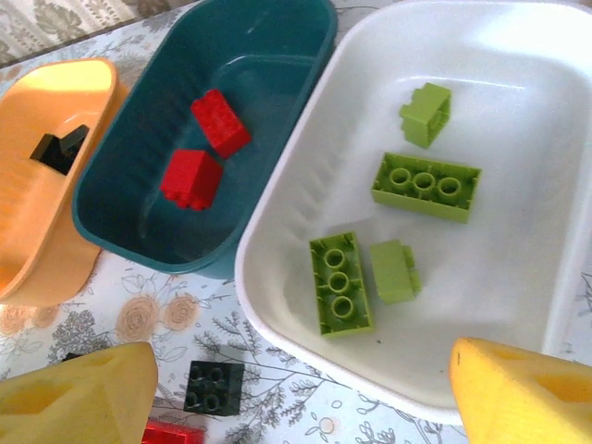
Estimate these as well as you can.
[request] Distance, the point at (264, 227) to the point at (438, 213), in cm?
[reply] 12
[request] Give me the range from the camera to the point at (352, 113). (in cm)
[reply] 28
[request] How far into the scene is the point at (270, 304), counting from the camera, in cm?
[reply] 22
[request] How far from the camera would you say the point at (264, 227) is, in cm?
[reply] 22
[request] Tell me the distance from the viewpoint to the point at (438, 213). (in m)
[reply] 0.24
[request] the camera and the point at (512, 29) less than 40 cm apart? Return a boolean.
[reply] True
